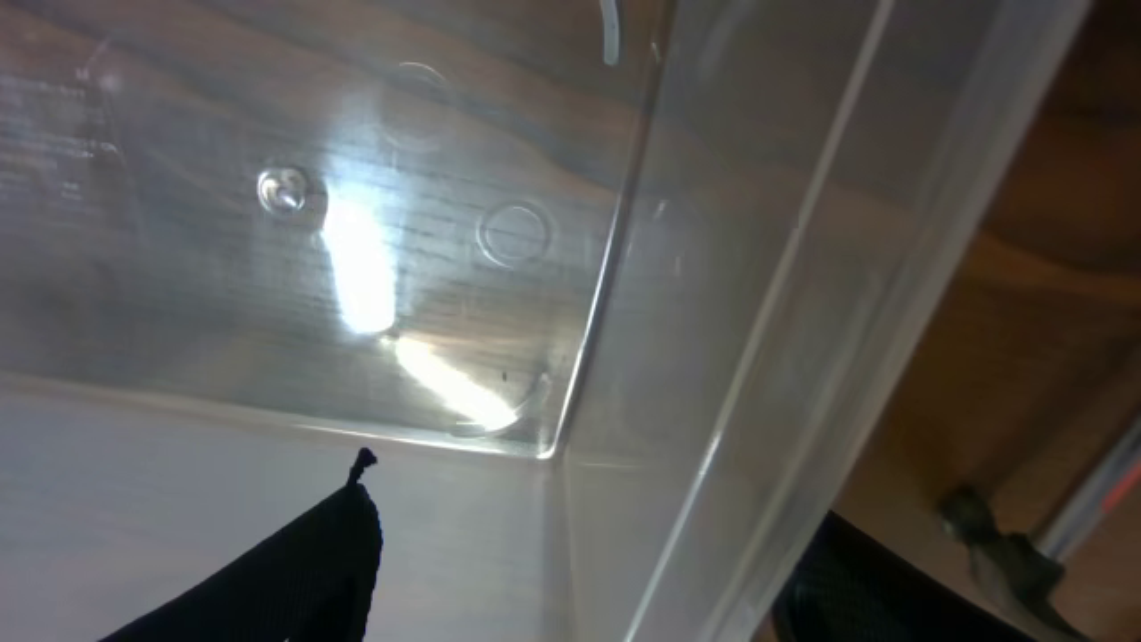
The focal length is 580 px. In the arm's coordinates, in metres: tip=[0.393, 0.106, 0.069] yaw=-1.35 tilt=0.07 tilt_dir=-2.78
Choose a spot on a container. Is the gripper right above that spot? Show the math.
Container: pixel (528, 241)
Spot straight below the gripper: (563, 304)
Offset right in the picture ≈ -0.010 m
Offset up in the picture ≈ 0.020 m
Picture right, in the arm's axes = (cos(yaw), sin(yaw)) = (cos(-1.35), sin(-1.35)) = (0.219, -0.976)
Picture up, in the arm's axes = (-sin(yaw), cos(yaw)) = (0.976, 0.219)
Move = offset right * picture right + offset up * picture up = -0.010 * (0.219, -0.976) + 0.020 * (0.976, 0.219) = (0.017, 0.014) m
Target = tip + move = (0.393, 0.106) + (0.017, 0.014) = (0.410, 0.120) m
Length of the move = sqrt(0.017^2 + 0.014^2) = 0.022 m
Lined up (within 0.02 m)? 0.022 >= 0.02, so no
